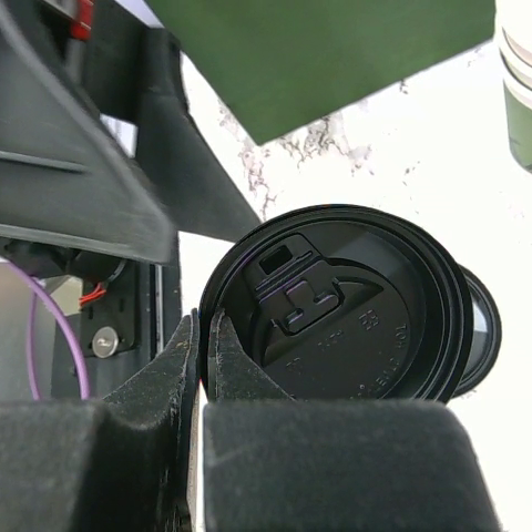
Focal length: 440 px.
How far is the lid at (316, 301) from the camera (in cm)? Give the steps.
True size: about 8.9 cm
Edges: (203, 300), (471, 304)
Size in pixels = sqrt((471 - 203)^2 + (304 - 300)^2) = 268 px
Distance = focal length * true size / size in pixels = 440 * 8.9 / 268 = 14.6 cm
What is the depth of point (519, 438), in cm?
25.5
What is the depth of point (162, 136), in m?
0.220
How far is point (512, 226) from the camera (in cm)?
28.8
